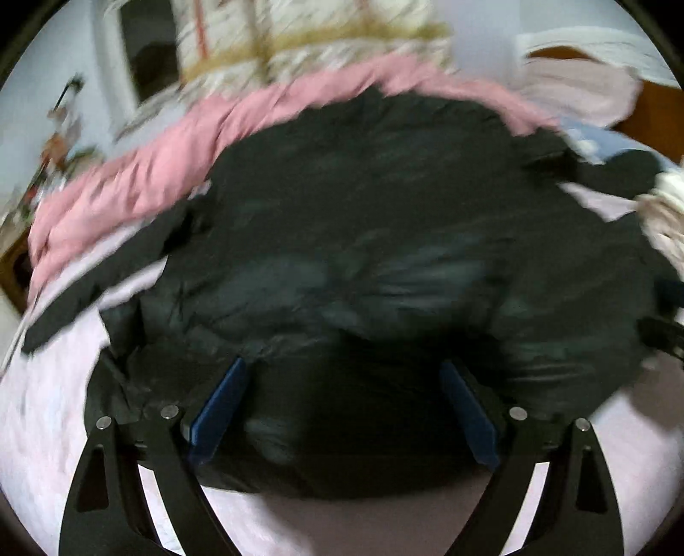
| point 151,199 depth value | 445 mm |
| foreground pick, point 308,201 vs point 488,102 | point 308,201 |
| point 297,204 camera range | 280 mm |
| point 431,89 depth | 474 mm |
